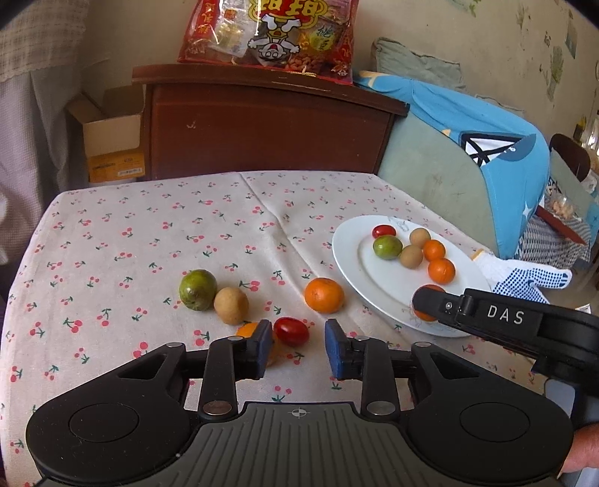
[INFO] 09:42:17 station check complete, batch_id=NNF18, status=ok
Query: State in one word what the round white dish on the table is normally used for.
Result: Serving
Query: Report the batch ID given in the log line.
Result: NNF18
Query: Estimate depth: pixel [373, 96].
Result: 421 millimetres
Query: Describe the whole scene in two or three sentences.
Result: A black gripper reaches over a table covered with a white cloth with a small red and green pattern. Small round green, orange, brown and red items sit on the cloth and on a white plate. Behind the table are a dark reddish-brown piece of furniture with a red package on top, an open cardboard box and a bright blue cloth.
